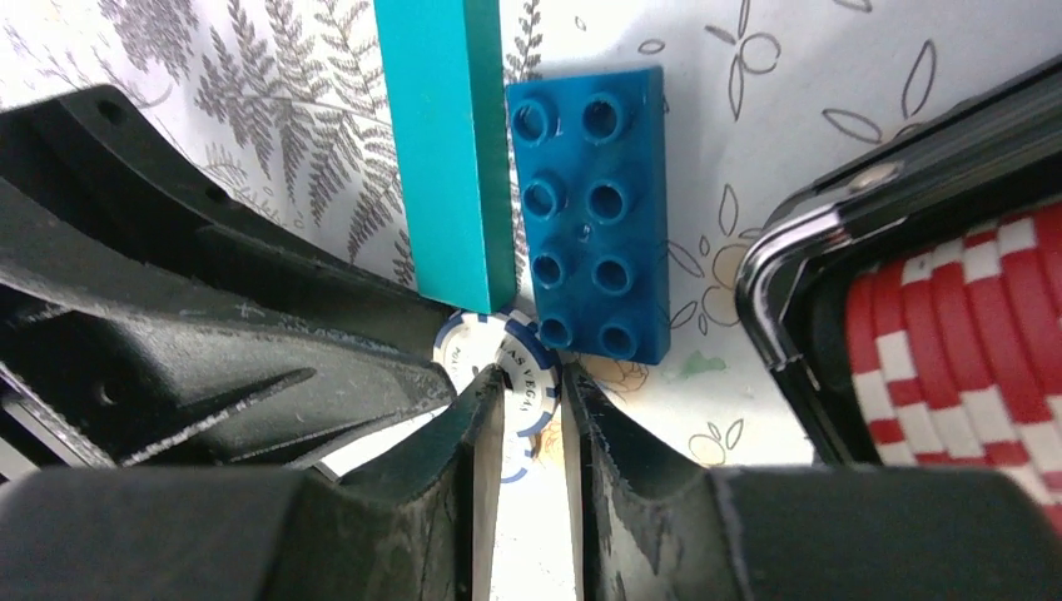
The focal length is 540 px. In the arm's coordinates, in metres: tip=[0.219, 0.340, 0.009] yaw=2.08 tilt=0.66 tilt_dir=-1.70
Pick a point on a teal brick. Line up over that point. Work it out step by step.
Teal brick: pixel (440, 34)
Going straight down, the gripper lands at: (533, 373)
Gap right in the image ≈ -0.019 m
Gap up in the image ≈ 0.084 m
Image right, in the arm's axes = (cos(yaw), sin(yaw)) = (cos(2.08), sin(2.08)) = (-0.487, 0.873)
Image up, in the arm's axes = (-sin(yaw), cos(yaw)) = (-0.873, -0.487)
Move = gap right × image right + gap up × image up = -0.019 × (-0.487, 0.873) + 0.084 × (-0.873, -0.487) = (-0.064, -0.057) m
Target = tip + move = (0.219, 0.340) + (-0.064, -0.057) = (0.155, 0.283) m
Distance to move = √((-0.064)² + (-0.057)²) = 0.086 m
Lined up before moving (within 0.02 m)? 0.086 ≥ 0.02, so no
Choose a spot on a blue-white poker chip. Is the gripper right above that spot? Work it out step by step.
Blue-white poker chip: pixel (481, 338)
Going straight down, the gripper lands at: (533, 373)
Gap right in the image ≈ -0.014 m
Gap up in the image ≈ 0.009 m
Image right, in the arm's axes = (cos(yaw), sin(yaw)) = (cos(2.08), sin(2.08)) = (-0.487, 0.873)
Image up, in the arm's axes = (-sin(yaw), cos(yaw)) = (-0.873, -0.487)
Move = gap right × image right + gap up × image up = -0.014 × (-0.487, 0.873) + 0.009 × (-0.873, -0.487) = (-0.001, -0.017) m
Target = tip + move = (0.219, 0.340) + (-0.001, -0.017) = (0.218, 0.323) m
Distance to move = √((-0.001)² + (-0.017)²) = 0.017 m
Lined up (within 0.02 m)? 0.017 < 0.02, so yes
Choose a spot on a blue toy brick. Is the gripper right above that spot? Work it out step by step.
Blue toy brick: pixel (584, 119)
Going straight down, the gripper lands at: (533, 373)
Gap right in the image ≈ 0.015 m
Gap up in the image ≈ 0.070 m
Image right, in the arm's axes = (cos(yaw), sin(yaw)) = (cos(2.08), sin(2.08)) = (-0.487, 0.873)
Image up, in the arm's axes = (-sin(yaw), cos(yaw)) = (-0.873, -0.487)
Move = gap right × image right + gap up × image up = 0.015 × (-0.487, 0.873) + 0.070 × (-0.873, -0.487) = (-0.068, -0.021) m
Target = tip + move = (0.219, 0.340) + (-0.068, -0.021) = (0.151, 0.319) m
Distance to move = √((-0.068)² + (-0.021)²) = 0.071 m
Lined up (within 0.02 m)? 0.071 ≥ 0.02, so no
